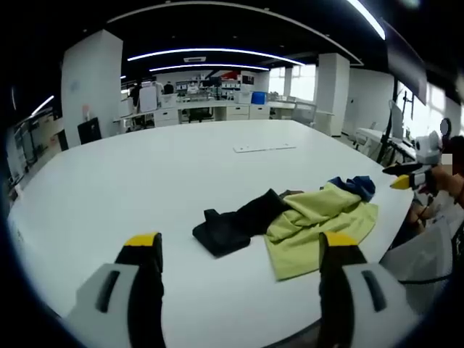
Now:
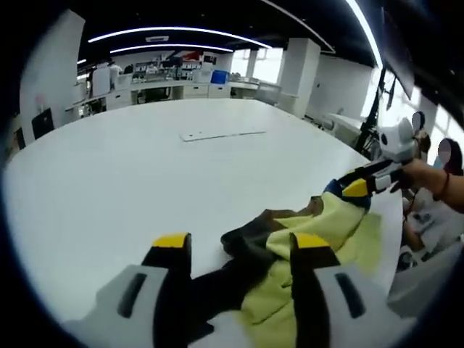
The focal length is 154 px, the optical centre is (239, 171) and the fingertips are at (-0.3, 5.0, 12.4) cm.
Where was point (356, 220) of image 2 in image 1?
[349, 201]
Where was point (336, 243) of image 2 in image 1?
[329, 211]
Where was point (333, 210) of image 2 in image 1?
[327, 189]
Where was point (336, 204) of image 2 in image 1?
[332, 187]
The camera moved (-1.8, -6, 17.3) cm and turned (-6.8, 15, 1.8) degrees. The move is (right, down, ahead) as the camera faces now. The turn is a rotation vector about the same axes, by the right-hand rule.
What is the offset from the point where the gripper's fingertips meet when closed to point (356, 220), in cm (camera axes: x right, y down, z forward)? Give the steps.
Same point in image 1: (349, 201)
Lens distortion: large, but it mostly cancels out here
With the camera's turn undone = (349, 201) rotated by (6.8, -15, -1.8) degrees = (296, 177)
Disparity in x = 296 − 356 = -60 px
Pixels from centre = 296 − 239 = 57 px
Depth = (focal length × move right − pixels from centre × move ahead) / disparity = (154 × (-1.8) − 57 × 17.3) / (-60) = (-277.2 − 986.1) / (-60) = -1263.3 / (-60) = 21.1 cm
Right of the camera ≈ 21.6 cm
Down from the camera ≈ 8.9 cm
From the fingertips = (right, down, depth) − fingertips = (21.6, 8.9, 21.1) − (-0.3, 5.0, 12.4) = (21.9, 3.9, 8.7) cm
If I closed now, would that point be between the fingertips? no
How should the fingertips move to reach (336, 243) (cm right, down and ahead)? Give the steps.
Same point in image 1: (329, 211)
Lens distortion: too large to triangulate
Estimated depth ≈ 17.7 cm
Right of the camera ≈ 14.5 cm
Down from the camera ≈ 10.7 cm
From the fingertips = (right, down, depth) − fingertips = (14.5, 10.7, 17.7) − (-0.3, 5.0, 12.4) = (14.8, 5.7, 5.3) cm
If I closed now, would that point be between the fingertips? no
